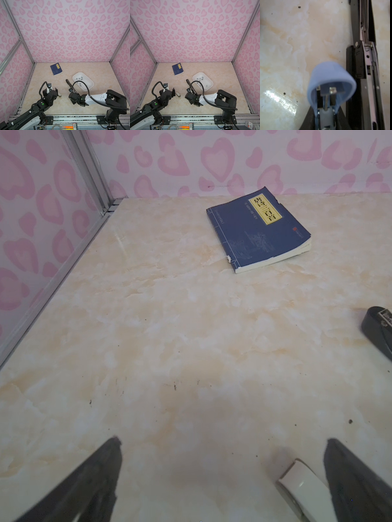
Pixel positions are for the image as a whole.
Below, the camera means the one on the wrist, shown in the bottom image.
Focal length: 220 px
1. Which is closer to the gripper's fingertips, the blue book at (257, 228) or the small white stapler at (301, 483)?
small white stapler
